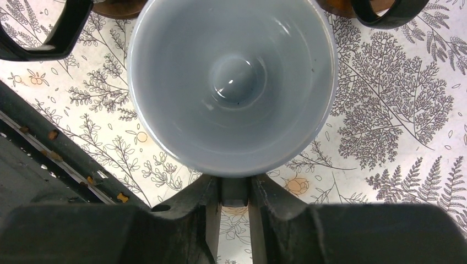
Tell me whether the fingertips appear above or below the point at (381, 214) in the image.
Above.
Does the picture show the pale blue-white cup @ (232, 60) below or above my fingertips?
Above.
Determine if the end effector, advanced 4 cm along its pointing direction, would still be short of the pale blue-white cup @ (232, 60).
No.
